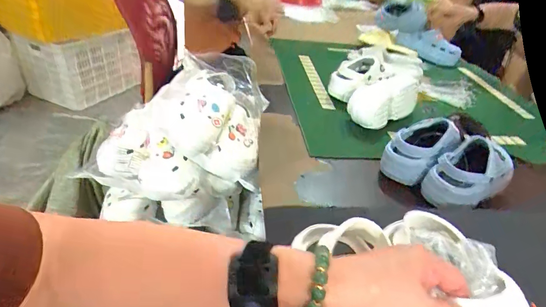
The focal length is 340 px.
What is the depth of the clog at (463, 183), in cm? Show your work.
Edges: (424, 176), (513, 175)
Physical size ~ 18.6 cm
Apparent size = sqrt((513 - 424)**2 + (176 - 175)**2) = 89 px
Depth = focal length * physical size / apparent size = 340 * 18.6 / 89 = 71.1 cm
